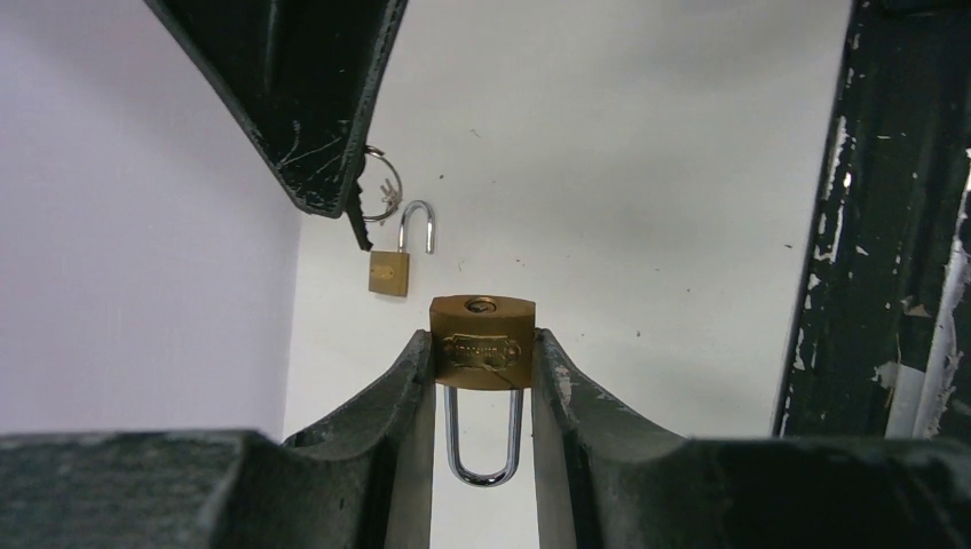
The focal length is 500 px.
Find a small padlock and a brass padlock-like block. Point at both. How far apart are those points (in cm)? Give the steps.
Small padlock: pixel (389, 262), depth: about 58.4 cm
Brass padlock-like block: pixel (483, 325), depth: about 13.7 cm
Gap in the image plane: about 12.3 cm
Depth gap = 58.4 - 13.7 = 44.7 cm
Total distance = sqrt(gap in the image plane^2 + depth gap^2) = sqrt(12.3^2 + 44.7^2) = 46.4 cm
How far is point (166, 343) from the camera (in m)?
0.710
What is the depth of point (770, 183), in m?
0.306
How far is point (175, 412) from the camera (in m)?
0.730
